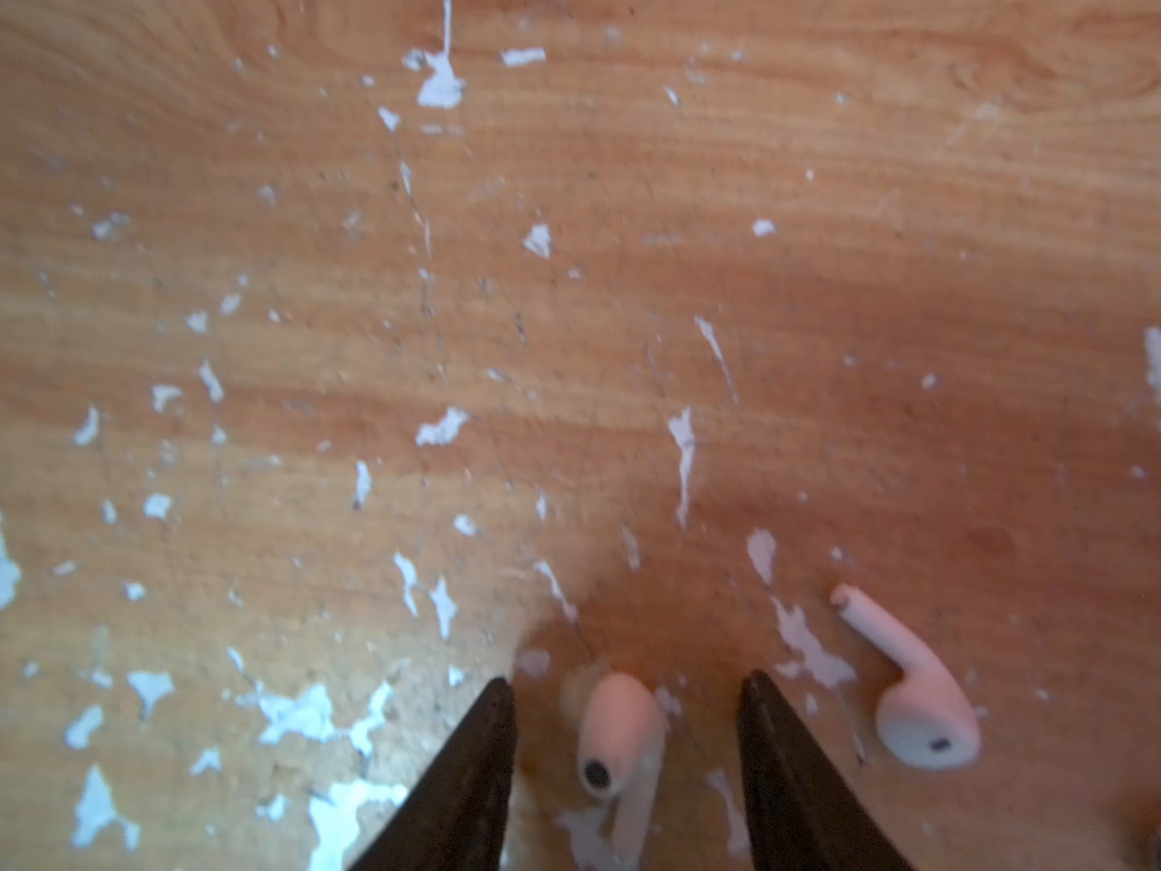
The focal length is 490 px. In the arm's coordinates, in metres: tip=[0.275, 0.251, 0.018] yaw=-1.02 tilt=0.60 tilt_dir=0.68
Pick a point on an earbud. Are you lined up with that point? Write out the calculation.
Earbud: at (620, 731)
Where the gripper would land if lowered vertically: (624, 695)
Gap right in the picture ≈ -0.001 m
Gap up in the picture ≈ -0.005 m
Picture right, in the arm's axes = (cos(yaw), sin(yaw)) = (cos(-1.02), sin(-1.02)) = (0.523, -0.852)
Picture up, in the arm's axes = (-sin(yaw), cos(yaw)) = (0.852, 0.523)
Move = gap right * picture right + gap up * picture up = -0.001 * (0.523, -0.852) + (-0.005) * (0.852, 0.523) = (-0.005, -0.002) m
Goal = tip + move = (0.275, 0.251) + (-0.005, -0.002) = (0.270, 0.249) m
Distance to move = sqrt((-0.005)^2 + (-0.002)^2) = 0.005 m
Lined up (within 0.02 m)? 0.005 < 0.02, so yes
